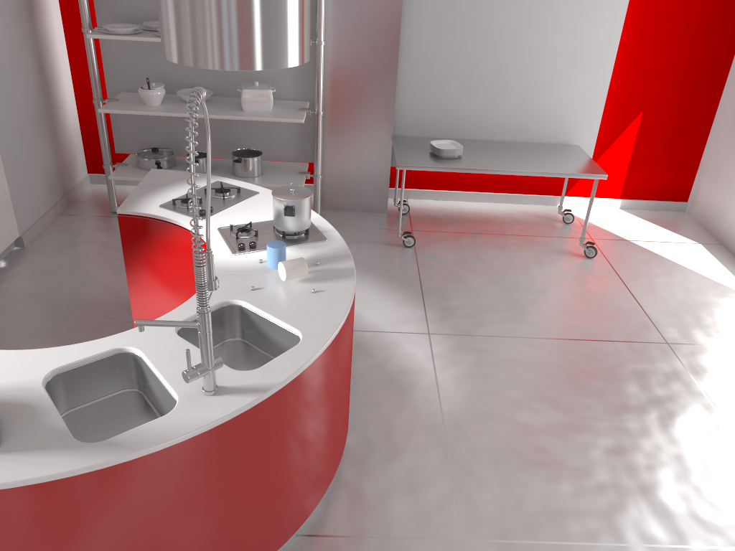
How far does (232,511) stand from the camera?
212cm

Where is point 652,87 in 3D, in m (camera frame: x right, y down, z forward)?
(2.42, -1.59, 5.39)

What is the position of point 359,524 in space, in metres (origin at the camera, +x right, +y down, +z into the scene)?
(-0.03, 1.04, 2.66)

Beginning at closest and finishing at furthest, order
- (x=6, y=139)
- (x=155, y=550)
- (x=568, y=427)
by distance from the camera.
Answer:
(x=155, y=550)
(x=568, y=427)
(x=6, y=139)

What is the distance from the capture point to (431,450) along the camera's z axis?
3059 millimetres

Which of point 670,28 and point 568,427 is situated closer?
point 568,427

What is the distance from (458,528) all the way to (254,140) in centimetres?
364

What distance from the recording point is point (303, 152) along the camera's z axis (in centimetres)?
533

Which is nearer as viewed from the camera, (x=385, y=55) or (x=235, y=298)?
(x=235, y=298)

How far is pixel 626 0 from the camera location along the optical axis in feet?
15.7

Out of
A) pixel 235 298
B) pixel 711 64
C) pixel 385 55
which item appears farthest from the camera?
pixel 711 64

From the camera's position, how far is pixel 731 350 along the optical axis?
13.0 feet

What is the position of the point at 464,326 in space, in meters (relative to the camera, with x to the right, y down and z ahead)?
(0.61, 0.32, 4.02)

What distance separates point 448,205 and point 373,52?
5.10 feet

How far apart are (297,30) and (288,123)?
2.61 m

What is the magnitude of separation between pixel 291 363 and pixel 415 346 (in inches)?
68.3

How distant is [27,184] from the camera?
4.66 metres

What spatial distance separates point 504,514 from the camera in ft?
9.02

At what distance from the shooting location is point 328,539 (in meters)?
2.59

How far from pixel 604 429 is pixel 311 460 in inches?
64.9

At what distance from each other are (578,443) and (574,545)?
24.7 inches

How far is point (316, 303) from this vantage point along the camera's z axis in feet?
8.21

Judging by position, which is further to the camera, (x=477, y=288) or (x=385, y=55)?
(x=385, y=55)
